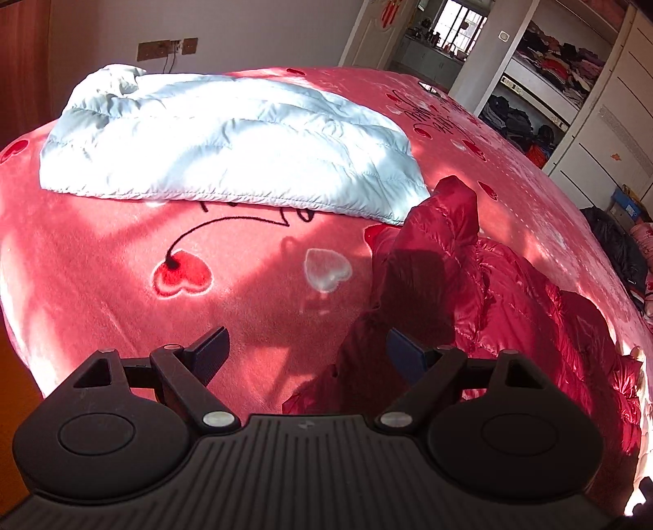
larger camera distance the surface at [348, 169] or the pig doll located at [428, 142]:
Pig doll not visible
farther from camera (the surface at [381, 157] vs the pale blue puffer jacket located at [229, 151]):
The surface at [381, 157]
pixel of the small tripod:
Not in the image
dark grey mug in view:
No
